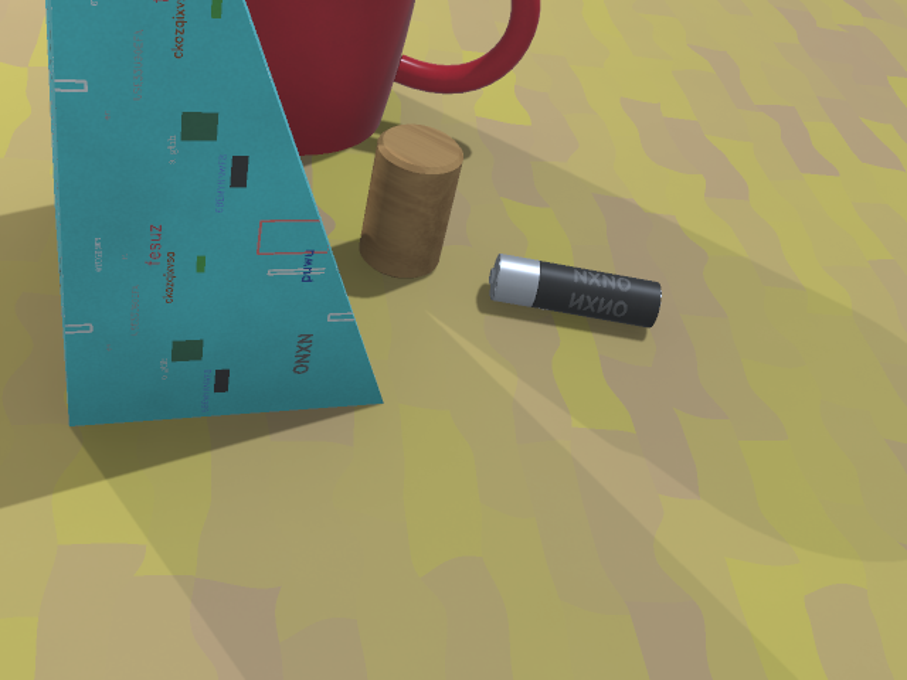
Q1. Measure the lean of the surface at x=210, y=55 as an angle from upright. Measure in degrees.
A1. 0

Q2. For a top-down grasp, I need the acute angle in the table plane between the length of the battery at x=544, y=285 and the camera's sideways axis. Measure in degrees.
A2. 2

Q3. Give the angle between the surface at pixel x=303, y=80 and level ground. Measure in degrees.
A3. 86

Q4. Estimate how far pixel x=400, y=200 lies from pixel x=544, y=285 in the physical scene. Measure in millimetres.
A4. 50

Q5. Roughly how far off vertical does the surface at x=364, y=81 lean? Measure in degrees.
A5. 5

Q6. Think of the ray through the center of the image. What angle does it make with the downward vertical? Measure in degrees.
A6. 50

